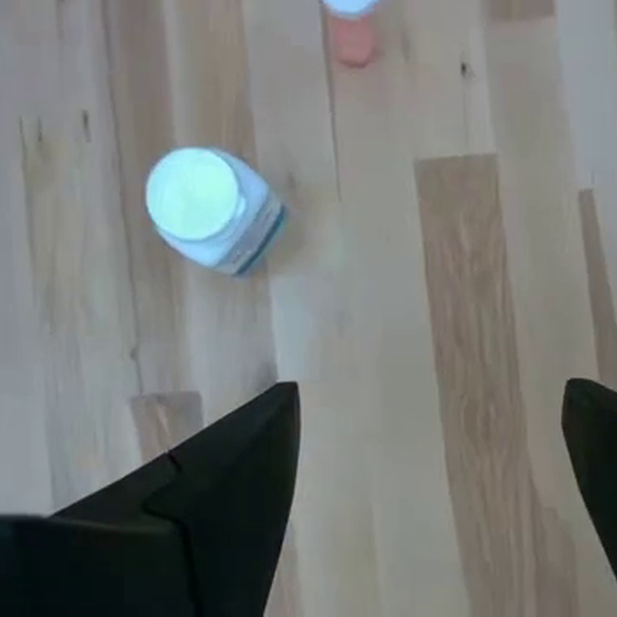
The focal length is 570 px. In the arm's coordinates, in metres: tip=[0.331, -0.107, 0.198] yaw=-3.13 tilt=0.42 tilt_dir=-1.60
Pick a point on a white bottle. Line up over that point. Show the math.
White bottle: pixel (213, 206)
Spot straight below the gripper: (393, 370)
Error right in the picture ≈ -0.077 m
Error up in the picture ≈ 0.070 m
Picture right, in the arm's axes = (cos(yaw), sin(yaw)) = (cos(-3.13), sin(-3.13)) = (-1.000, -0.012)
Picture up, in the arm's axes = (-sin(yaw), cos(yaw)) = (0.012, -1.000)
Move = error right × picture right + error up × picture up = -0.077 × (-1.000, -0.012) + 0.070 × (0.012, -1.000) = (0.078, -0.069) m
New position = tip + move = (0.331, -0.107) + (0.078, -0.069) = (0.409, -0.176) m
Length of the move = √(0.078² + (-0.069)²) = 0.104 m
Already lined up (within 0.02 m)? 0.104 ≥ 0.02, so no
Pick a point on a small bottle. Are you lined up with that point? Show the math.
Small bottle: pixel (358, 44)
Spot straight below the gripper: (393, 370)
Error right in the picture ≈ -0.019 m
Error up in the picture ≈ 0.172 m
Picture right, in the arm's axes = (cos(yaw), sin(yaw)) = (cos(-3.13), sin(-3.13)) = (-1.000, -0.012)
Picture up, in the arm's axes = (-sin(yaw), cos(yaw)) = (0.012, -1.000)
Move = error right × picture right + error up × picture up = -0.019 × (-1.000, -0.012) + 0.172 × (0.012, -1.000) = (0.021, -0.172) m
New position = tip + move = (0.331, -0.107) + (0.021, -0.172) = (0.352, -0.279) m
Length of the move = √(0.021² + (-0.172)²) = 0.173 m
Lined up (within 0.02 m)? 0.173 ≥ 0.02, so no
